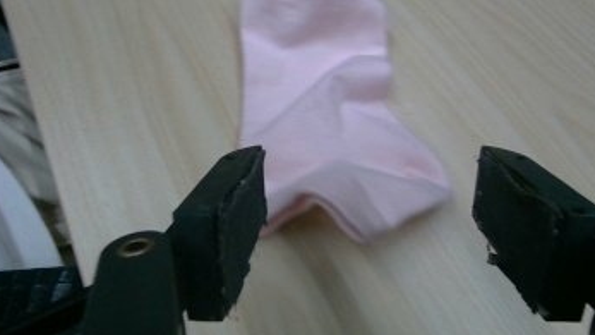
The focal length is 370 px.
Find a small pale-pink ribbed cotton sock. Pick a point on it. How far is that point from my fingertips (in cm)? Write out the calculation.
Where the fingertips would meet: at (368, 178), depth ≈ 11.2 cm
Small pale-pink ribbed cotton sock: at (350, 164), depth ≈ 17.5 cm
Ahead = object depth − fingertip depth = 17.5 − 11.2 = 6.3 cm
Right of the fingertips ≈ -0.3 cm
Down from the fingertips ≈ -0.2 cm
Distance = √(ahead² + right² + down²) = √(6.3² + (-0.3)² + (-0.2)²) = 6.3 cm
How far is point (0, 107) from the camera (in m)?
0.22
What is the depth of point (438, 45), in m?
0.22
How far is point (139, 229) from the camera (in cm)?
15.5
